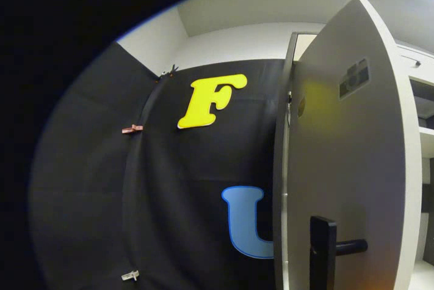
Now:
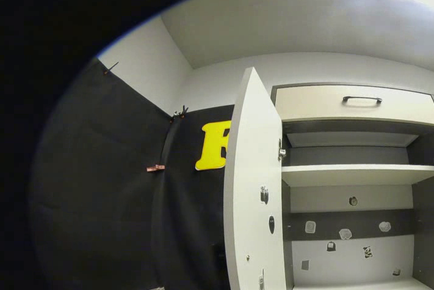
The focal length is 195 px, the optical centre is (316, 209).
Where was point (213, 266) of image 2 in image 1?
[197, 245]
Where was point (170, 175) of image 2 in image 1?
[148, 136]
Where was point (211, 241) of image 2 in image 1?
[195, 214]
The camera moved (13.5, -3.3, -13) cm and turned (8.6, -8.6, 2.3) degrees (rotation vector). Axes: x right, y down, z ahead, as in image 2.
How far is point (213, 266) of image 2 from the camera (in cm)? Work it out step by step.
In image 1: (197, 245)
Lens distortion: too large to triangulate
Depth by eye ≈ 75.8 cm
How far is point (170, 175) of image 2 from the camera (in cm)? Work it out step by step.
In image 1: (148, 136)
Lens distortion: too large to triangulate
Depth by eye ≈ 79.3 cm
